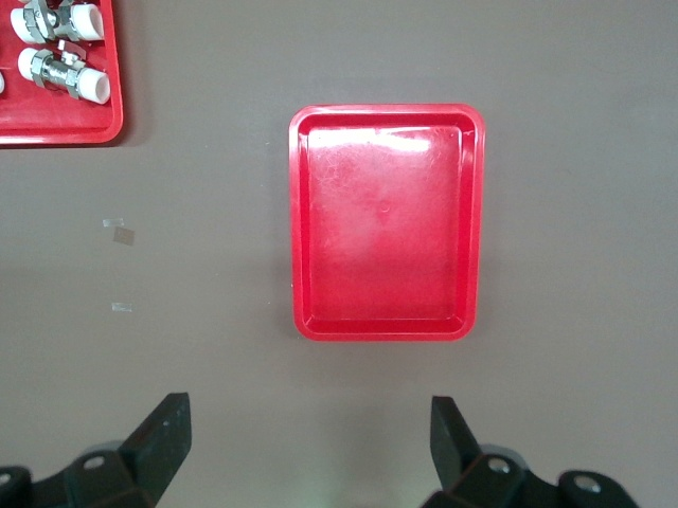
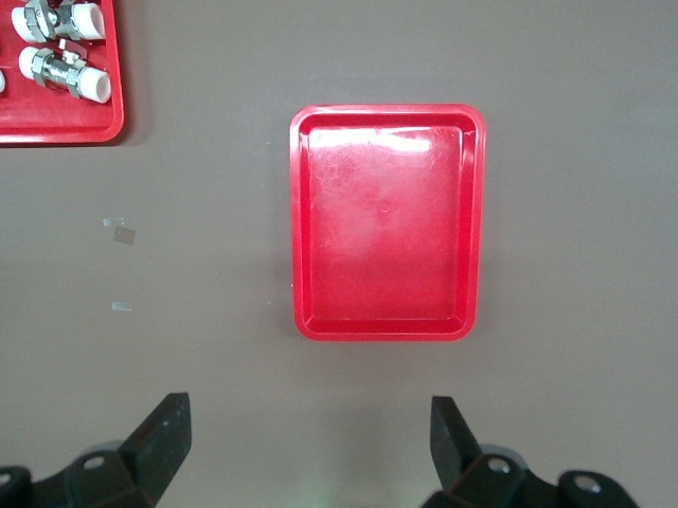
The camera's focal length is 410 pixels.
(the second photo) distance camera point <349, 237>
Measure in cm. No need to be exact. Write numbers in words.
Sixty centimetres

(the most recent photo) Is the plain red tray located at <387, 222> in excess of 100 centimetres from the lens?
No

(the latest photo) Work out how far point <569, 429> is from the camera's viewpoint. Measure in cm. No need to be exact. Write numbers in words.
Sixty-five centimetres

